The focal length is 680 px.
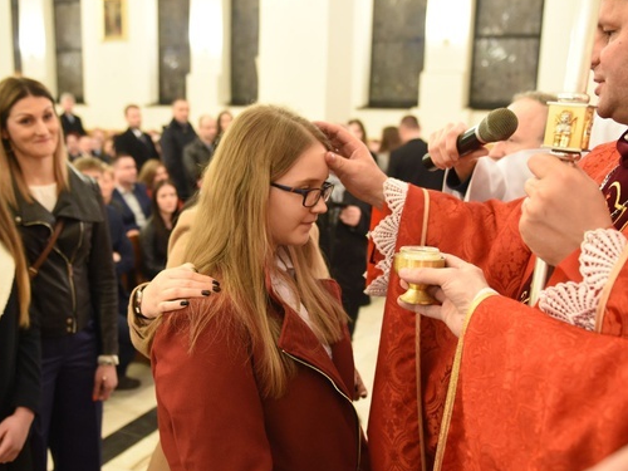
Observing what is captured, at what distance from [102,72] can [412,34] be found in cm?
628

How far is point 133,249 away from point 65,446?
265 cm

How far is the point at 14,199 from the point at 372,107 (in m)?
10.4

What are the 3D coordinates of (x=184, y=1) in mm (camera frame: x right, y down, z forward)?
(-2543, -4554, 13283)

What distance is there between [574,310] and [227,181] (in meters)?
0.79

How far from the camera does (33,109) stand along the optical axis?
250 cm

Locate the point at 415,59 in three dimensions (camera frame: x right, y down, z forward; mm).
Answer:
(1732, -3030, 11995)

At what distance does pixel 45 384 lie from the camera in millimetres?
2419

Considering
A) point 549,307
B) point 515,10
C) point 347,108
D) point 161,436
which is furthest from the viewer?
point 515,10

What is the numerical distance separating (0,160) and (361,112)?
10.0 m

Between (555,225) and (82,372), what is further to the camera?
(82,372)

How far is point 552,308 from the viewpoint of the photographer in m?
1.21

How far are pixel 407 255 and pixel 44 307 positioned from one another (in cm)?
159

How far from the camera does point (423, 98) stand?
1145cm

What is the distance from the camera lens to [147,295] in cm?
147

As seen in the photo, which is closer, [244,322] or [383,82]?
[244,322]

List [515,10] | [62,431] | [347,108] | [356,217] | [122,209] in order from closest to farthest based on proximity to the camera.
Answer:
[62,431] < [356,217] < [122,209] < [347,108] < [515,10]

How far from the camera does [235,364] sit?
135cm

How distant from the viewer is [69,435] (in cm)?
252

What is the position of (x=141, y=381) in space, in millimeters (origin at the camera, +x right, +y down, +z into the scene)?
(-1263, 1066, 4864)

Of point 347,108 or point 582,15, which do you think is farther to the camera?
point 347,108

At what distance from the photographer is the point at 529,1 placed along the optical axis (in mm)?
11281

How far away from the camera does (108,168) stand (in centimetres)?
565
